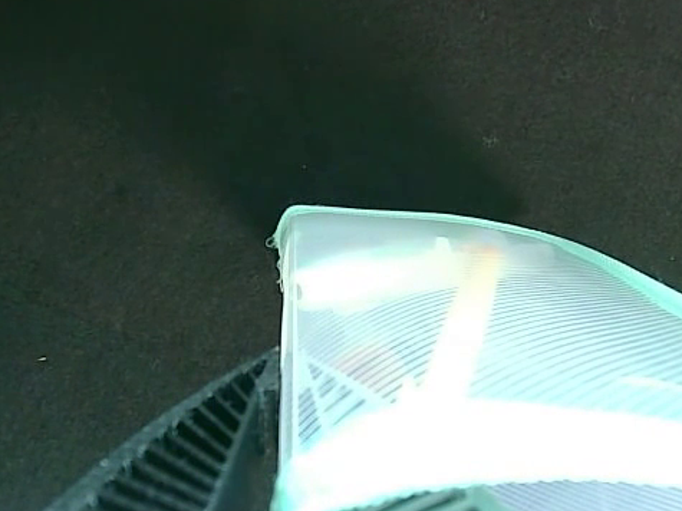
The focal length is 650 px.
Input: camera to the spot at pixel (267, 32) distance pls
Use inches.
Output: 7.3
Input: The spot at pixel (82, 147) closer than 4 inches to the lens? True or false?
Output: False.
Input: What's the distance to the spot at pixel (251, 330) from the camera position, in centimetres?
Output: 20.5
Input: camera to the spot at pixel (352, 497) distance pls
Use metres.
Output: 0.085
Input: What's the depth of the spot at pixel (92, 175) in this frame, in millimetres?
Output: 189
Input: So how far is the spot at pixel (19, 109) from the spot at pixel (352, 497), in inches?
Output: 6.0
